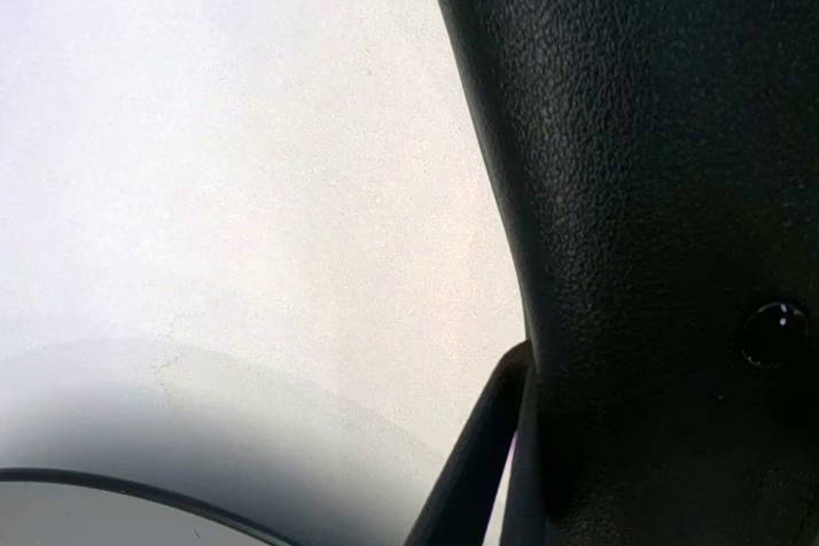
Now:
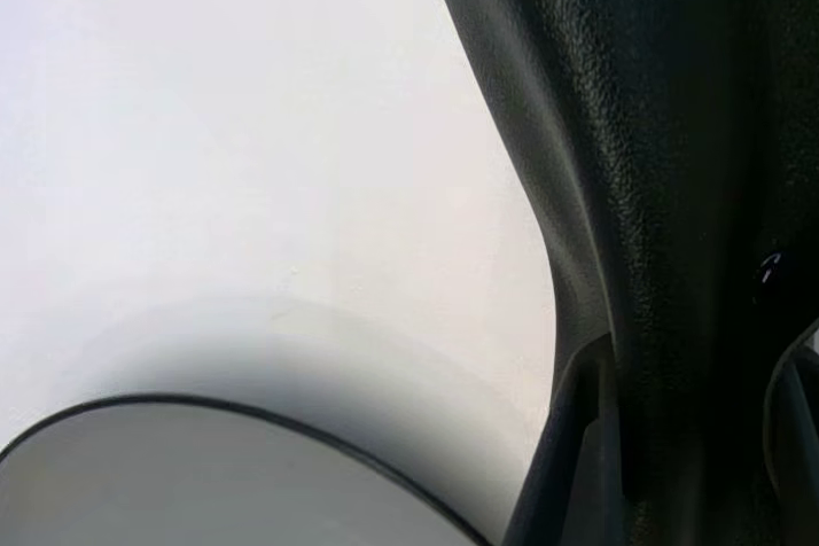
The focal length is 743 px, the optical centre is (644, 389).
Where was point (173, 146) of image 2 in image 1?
[4, 166]
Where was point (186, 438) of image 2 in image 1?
[70, 513]
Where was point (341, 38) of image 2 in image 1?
[192, 25]
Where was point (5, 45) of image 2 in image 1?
out of view
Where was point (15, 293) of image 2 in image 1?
out of view
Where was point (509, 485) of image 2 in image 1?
out of view
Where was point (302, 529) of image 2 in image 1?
out of view
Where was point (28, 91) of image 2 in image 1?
out of view
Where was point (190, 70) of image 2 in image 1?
[7, 70]
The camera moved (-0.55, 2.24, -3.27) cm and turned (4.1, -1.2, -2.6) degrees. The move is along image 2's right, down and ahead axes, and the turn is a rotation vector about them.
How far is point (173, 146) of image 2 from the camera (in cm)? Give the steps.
In image 1: (4, 166)
Lens distortion: too large to triangulate
Depth by eye ~ 19.2 cm
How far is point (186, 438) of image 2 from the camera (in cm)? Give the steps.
In image 1: (70, 513)
Lens distortion: small
Corrected for the turn = (70, 513) rotated by (-4.1, 1.2, 2.6) degrees = (81, 540)
Shift in x = 81 - 186 = -105 px
Pixels from centre = 81 - 644 = -563 px
Depth = (focal length * move right - pixels from centre * move ahead) / shift = (743 * (-0.55) - (-563) * (-3.27)) / (-105) = (-408.65 - 1841.01) / (-105) = -2249.66 / (-105) = 21.4 cm
